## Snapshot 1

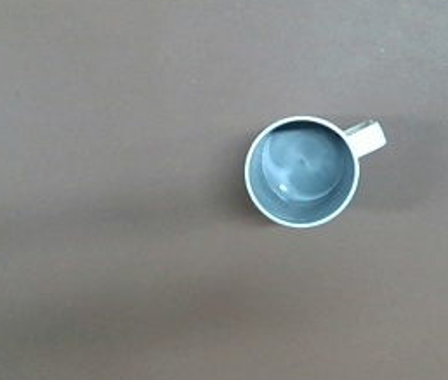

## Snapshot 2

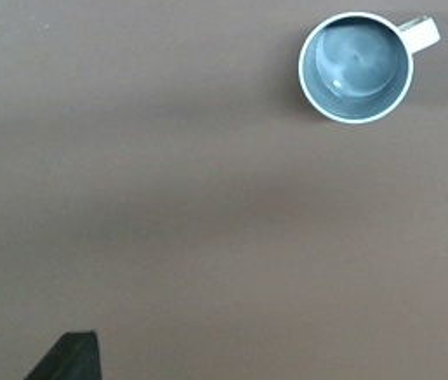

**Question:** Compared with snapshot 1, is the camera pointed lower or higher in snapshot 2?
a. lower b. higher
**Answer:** a

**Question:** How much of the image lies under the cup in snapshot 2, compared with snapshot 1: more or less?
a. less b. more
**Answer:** b

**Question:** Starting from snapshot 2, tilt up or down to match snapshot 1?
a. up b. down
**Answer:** a

